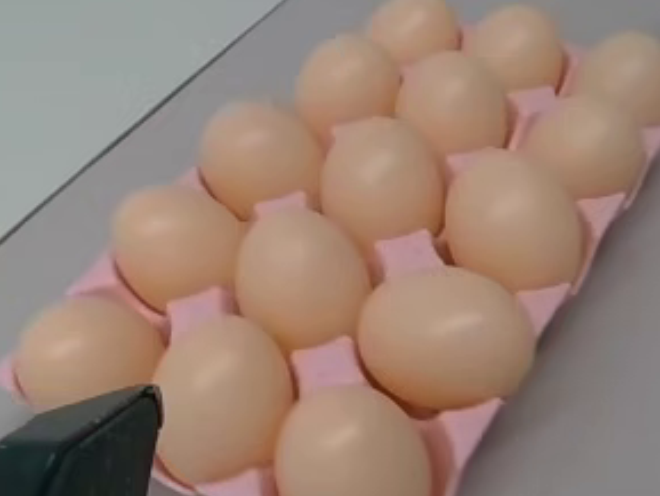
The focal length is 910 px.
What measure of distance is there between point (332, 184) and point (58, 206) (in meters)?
0.127

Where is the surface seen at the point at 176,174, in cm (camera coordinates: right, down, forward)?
(-5.9, -2.7, 35.9)

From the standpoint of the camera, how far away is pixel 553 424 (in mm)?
255

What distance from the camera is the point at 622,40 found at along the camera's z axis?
324mm

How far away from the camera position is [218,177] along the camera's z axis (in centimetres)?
29.6

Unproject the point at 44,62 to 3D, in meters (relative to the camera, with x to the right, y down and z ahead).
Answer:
(-0.132, -0.084, 0.437)

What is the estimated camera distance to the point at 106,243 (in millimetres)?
332

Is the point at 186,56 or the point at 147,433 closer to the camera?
the point at 147,433

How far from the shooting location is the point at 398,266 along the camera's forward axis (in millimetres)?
259

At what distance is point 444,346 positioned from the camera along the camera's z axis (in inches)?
8.94

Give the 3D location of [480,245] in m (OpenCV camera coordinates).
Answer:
(0.043, 0.000, 0.256)

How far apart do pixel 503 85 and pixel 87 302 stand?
0.164m

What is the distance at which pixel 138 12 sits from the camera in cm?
46.6

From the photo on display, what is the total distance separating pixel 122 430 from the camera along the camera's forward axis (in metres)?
0.088

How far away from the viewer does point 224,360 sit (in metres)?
0.231

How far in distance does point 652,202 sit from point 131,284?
7.22 inches

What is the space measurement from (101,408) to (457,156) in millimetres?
218

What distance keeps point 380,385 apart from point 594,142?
107 mm

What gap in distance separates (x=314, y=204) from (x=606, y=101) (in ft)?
0.326
